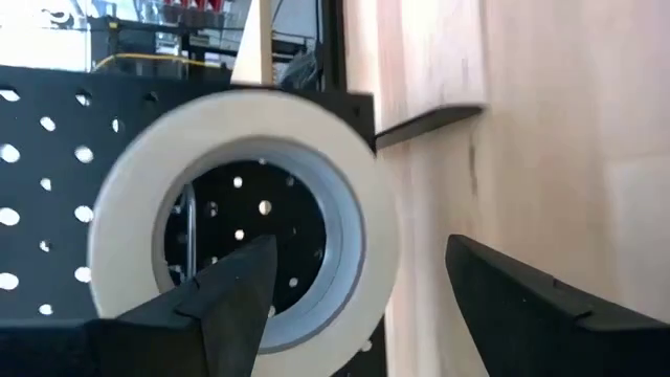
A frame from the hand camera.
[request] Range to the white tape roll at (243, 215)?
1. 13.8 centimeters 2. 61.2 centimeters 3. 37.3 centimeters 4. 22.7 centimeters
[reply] 1.
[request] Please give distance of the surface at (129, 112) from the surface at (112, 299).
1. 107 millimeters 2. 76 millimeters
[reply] 2.
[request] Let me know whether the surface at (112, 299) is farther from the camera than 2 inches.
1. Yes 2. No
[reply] 1.
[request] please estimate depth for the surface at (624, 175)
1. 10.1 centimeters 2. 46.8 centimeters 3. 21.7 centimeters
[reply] 1.
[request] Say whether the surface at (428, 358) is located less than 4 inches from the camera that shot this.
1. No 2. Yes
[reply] 1.
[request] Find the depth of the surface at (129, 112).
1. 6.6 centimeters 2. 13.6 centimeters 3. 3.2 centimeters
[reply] 2.
